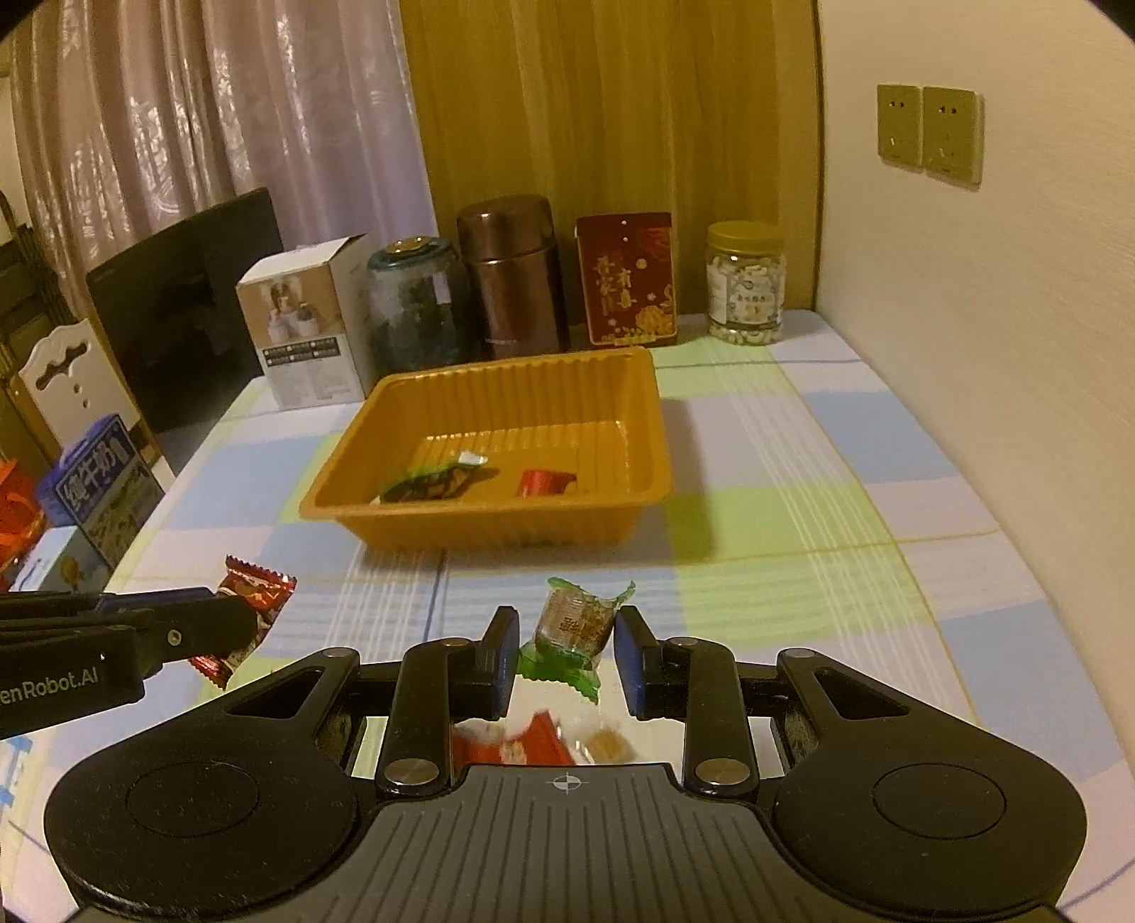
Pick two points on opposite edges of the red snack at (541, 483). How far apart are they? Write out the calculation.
Actual span ≈ 4.0 cm
Edges: (520, 483), (571, 483)
Span in the image = 571 - 520 = 51 px
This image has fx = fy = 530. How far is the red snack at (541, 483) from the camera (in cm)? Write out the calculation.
Distance from the camera = focal length · actual span / span in the image = 530 · 4.0 / 51 = 41.6 cm
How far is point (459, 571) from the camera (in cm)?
38.9
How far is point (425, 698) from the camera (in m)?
0.07
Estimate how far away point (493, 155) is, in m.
0.55
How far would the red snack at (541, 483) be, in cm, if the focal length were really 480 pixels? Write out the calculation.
Distance from the camera = focal length · actual span / span in the image = 480 · 4.0 / 51 = 37.6 cm
